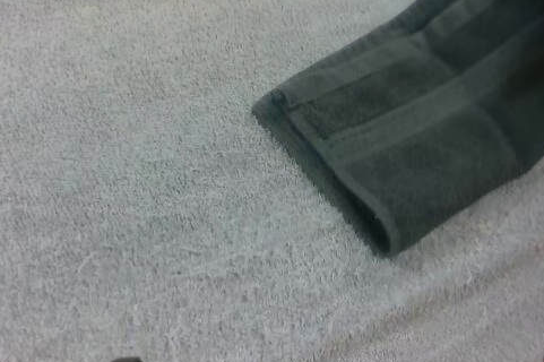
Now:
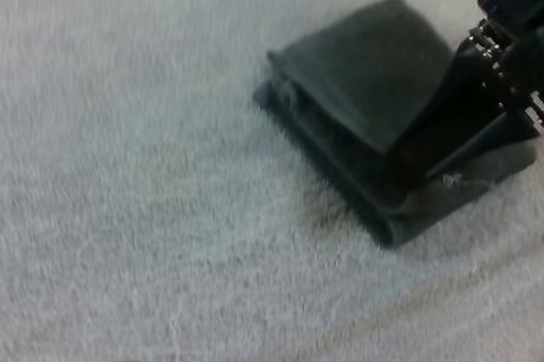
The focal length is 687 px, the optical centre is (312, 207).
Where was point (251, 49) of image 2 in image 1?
[248, 64]
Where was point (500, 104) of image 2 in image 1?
moved
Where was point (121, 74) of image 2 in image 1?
[121, 91]
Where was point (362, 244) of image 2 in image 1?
[358, 258]
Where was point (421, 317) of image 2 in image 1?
[417, 329]
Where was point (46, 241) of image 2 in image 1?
[48, 259]
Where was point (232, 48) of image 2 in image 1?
[230, 63]
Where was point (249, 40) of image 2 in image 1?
[246, 55]
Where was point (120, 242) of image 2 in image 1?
[120, 259]
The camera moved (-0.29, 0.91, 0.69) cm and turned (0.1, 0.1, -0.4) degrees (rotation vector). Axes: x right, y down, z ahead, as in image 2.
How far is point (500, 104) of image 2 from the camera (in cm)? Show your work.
Match in image 1: it moved, so can't triangulate
Estimated depth ≈ 34.0 cm
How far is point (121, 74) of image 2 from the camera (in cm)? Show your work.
Match in image 1: (121, 91)
Lens distortion: small
With the camera's turn undone = (121, 91) rotated by (-0.1, -0.1, 0.4) degrees = (121, 91)
Shift in y = 91 − 74 = 17 px
Pixels from centre = 91 − 207 = -116 px
Depth = (focal length × move down − pixels from centre × move ahead) / shift = (687 × 0.91 − (-116) × 0.69) / 17 = (625.17 − (-80.04)) / 17 = 705.21 / 17 = 41.5 cm
